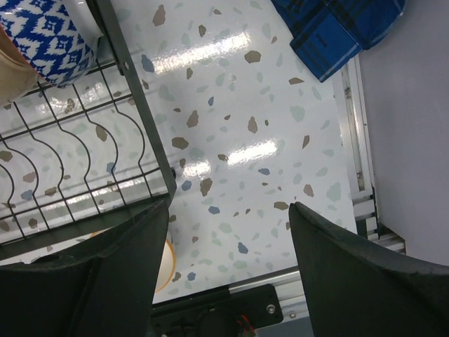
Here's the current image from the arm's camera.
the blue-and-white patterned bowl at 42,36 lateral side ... left
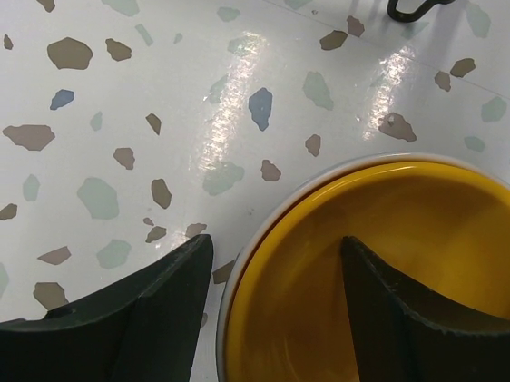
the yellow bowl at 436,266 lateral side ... right
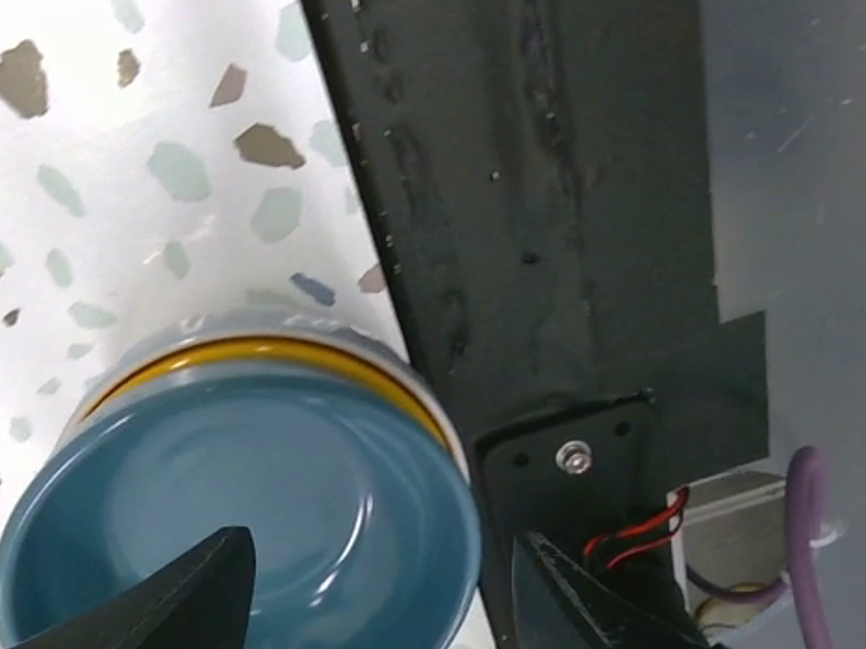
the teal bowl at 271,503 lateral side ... left
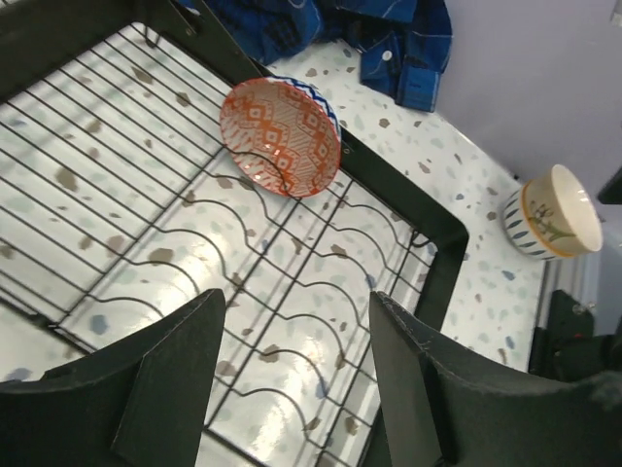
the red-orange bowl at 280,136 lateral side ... left
